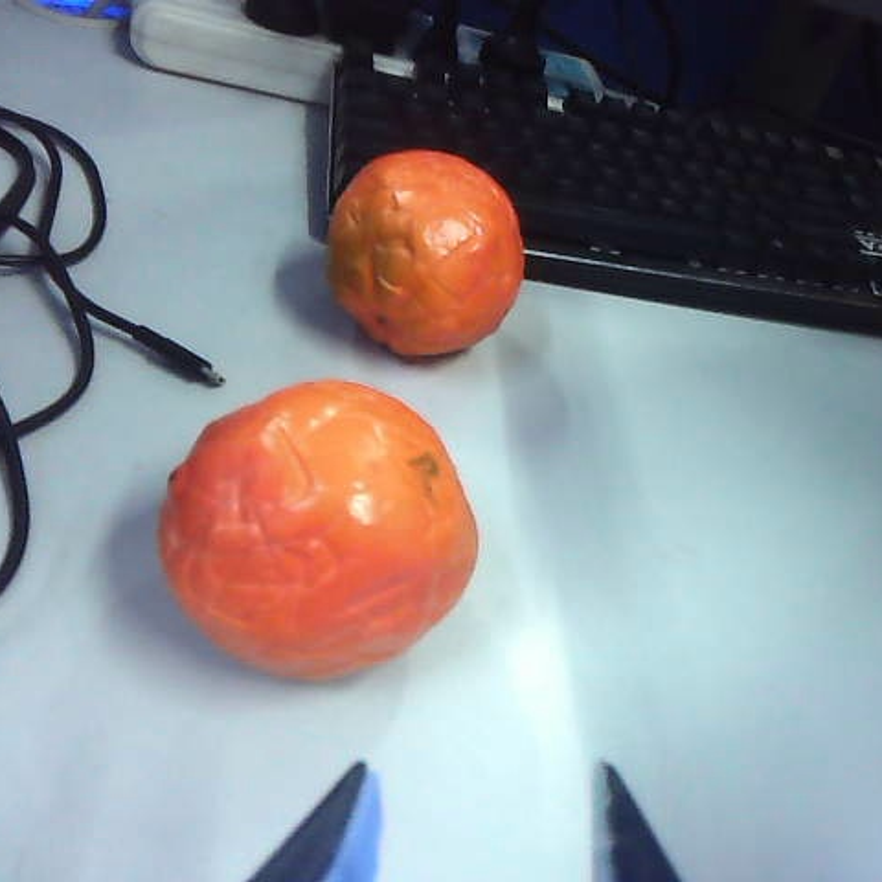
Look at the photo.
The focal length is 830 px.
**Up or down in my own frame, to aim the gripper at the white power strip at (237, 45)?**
Up

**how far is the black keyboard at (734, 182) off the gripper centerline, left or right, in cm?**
9.9 cm to the right

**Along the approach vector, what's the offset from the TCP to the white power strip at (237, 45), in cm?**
41.1 cm

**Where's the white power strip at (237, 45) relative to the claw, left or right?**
Left

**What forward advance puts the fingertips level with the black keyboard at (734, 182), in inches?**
16.2 in

